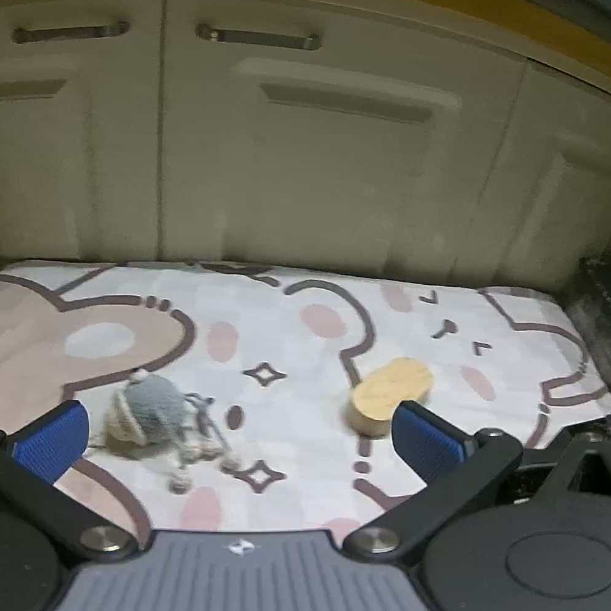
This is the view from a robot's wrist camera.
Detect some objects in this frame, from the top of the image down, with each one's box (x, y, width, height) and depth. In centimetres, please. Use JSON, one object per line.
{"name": "wooden oval block", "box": [348, 357, 85, 80], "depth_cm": 35.3}
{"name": "gray knitted toy", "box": [104, 369, 138, 124], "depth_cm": 30.5}

